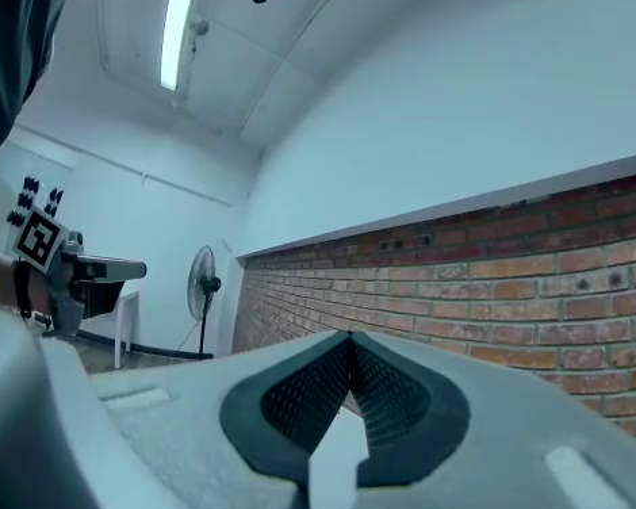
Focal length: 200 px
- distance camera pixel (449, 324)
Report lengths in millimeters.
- 522 mm
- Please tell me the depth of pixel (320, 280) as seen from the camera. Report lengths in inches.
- 46 in
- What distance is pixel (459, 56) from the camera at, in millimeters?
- 437 mm
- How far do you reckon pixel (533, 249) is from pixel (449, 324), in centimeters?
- 32 cm
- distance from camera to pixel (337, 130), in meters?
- 1.08 m
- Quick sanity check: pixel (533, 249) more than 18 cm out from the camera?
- yes
